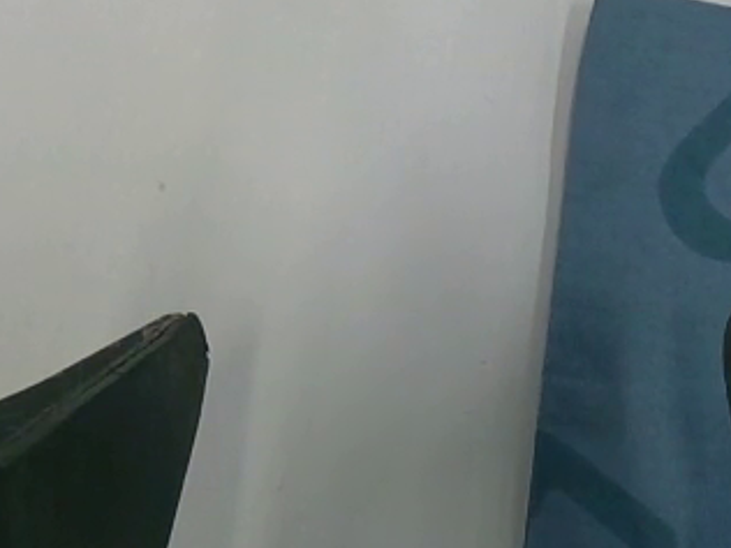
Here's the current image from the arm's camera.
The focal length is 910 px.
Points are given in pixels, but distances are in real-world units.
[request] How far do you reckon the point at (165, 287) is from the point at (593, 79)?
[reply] About 4.3 in, straight-line.
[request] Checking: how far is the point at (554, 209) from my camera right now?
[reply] 7.9 in from the camera.
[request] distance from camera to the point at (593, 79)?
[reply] Around 8.3 in.
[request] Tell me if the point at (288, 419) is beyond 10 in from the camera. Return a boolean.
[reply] False
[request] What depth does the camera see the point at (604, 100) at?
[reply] Somewhere near 8.2 in.
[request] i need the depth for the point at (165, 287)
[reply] I'd say 8.1 in.
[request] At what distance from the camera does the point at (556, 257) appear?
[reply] I'd estimate 7.7 in.
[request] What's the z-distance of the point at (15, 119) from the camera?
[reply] 8.9 in or so.
